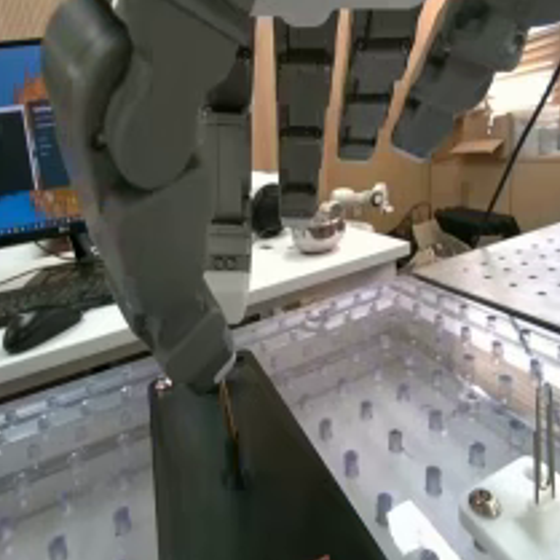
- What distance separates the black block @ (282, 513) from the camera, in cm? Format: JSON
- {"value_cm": 14}
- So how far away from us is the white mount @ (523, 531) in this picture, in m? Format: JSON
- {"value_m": 0.12}
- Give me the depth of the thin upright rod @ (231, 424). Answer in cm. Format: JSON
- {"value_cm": 15}
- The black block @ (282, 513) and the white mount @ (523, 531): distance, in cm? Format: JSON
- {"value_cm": 8}
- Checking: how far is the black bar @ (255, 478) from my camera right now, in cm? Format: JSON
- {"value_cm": 15}
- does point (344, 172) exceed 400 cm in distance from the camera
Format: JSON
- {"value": false}
